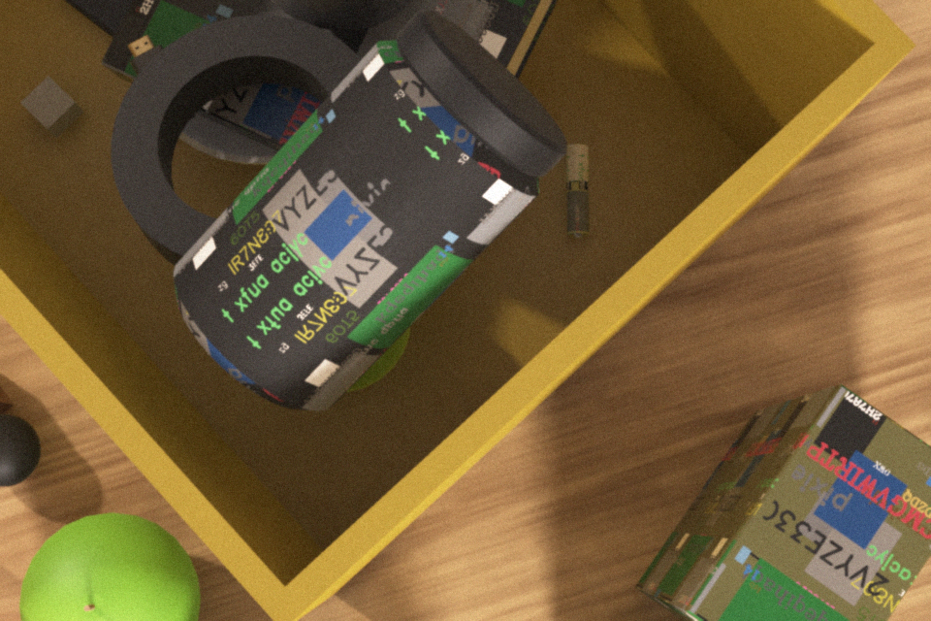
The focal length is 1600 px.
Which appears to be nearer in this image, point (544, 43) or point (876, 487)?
point (876, 487)

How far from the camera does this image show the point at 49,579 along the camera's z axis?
69.2 centimetres

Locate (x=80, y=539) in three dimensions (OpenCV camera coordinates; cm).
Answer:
(-16.8, 10.0, 70.0)

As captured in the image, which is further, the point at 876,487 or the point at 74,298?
the point at 74,298

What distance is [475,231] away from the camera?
564 mm

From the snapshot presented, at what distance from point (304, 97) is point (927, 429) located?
33.5cm

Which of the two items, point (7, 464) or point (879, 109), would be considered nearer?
point (7, 464)

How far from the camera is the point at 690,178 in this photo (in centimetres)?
78.1

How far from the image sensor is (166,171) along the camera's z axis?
672mm

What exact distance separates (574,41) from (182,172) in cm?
20.2

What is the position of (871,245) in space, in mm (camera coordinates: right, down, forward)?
(197, -32, 780)

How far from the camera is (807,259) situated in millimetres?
779

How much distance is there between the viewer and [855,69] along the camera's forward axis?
0.565 meters

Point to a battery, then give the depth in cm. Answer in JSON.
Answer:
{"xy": [577, 190], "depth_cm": 76.9}

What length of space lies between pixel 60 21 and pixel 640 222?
301 millimetres

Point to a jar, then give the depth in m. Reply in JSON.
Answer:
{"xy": [367, 214], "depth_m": 0.551}

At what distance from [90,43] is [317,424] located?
21.9 cm

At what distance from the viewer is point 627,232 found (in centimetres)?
77.7

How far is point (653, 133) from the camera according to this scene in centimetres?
78.3
